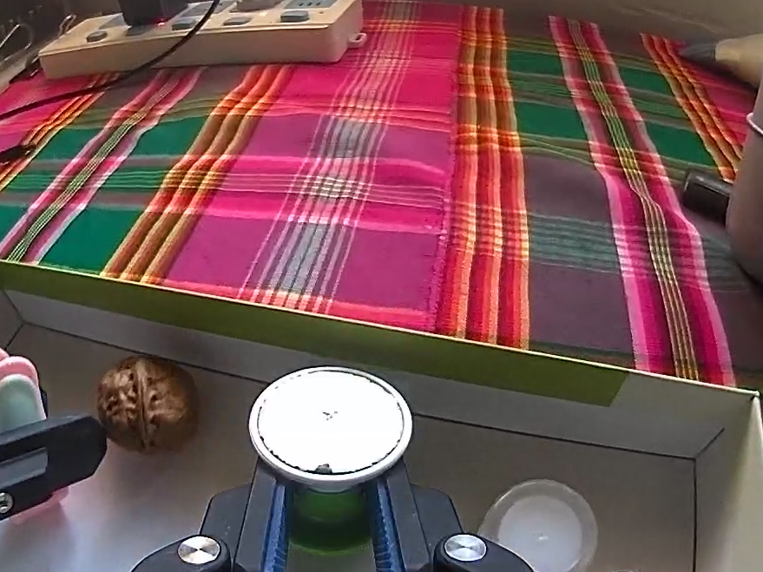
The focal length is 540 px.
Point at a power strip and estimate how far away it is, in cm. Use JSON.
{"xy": [315, 25], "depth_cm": 29.0}
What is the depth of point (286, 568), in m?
0.121
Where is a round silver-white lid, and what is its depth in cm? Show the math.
Location: (329, 429)
Edge pixels: (249, 428), (411, 428)
Size in the image = 411 − 249 = 162 px
Real size ≈ 3.4 cm
Depth = focal length × real size ÷ size in the image = 540 × 3.4 ÷ 162 = 11.3 cm
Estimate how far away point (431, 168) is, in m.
0.220
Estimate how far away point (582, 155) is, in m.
0.220
